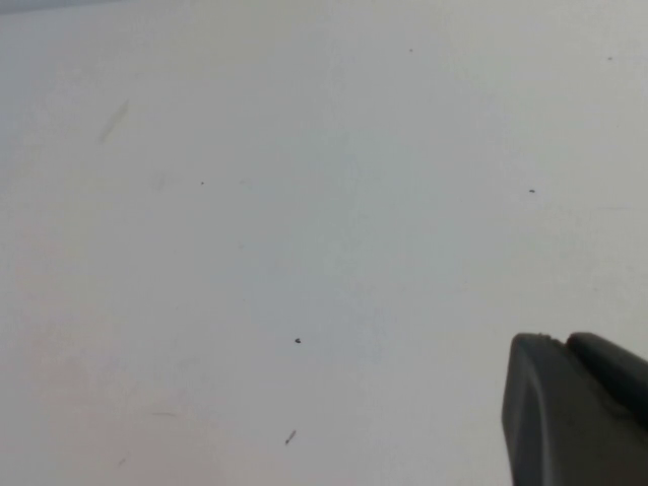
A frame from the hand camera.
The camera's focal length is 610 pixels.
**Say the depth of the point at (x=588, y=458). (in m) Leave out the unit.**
0.074

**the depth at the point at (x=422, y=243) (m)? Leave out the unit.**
0.292

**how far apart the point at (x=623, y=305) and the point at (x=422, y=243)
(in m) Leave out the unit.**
0.089

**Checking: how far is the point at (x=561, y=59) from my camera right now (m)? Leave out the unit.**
0.385

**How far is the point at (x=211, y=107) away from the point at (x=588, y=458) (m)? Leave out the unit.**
0.361

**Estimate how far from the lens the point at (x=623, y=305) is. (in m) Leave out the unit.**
0.253

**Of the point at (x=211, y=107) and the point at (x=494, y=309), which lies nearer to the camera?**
point at (x=494, y=309)

